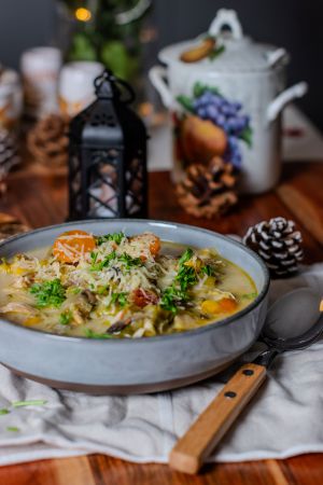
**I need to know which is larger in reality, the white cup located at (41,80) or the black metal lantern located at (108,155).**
Probably the black metal lantern.

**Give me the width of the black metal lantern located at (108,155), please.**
roughly 0.08 metres

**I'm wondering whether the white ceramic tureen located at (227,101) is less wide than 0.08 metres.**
No.

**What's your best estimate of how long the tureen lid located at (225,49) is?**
Probably 0.13 metres.

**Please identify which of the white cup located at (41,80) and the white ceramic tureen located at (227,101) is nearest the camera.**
The white ceramic tureen is in front.

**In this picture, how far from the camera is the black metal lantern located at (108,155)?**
1.32 metres.

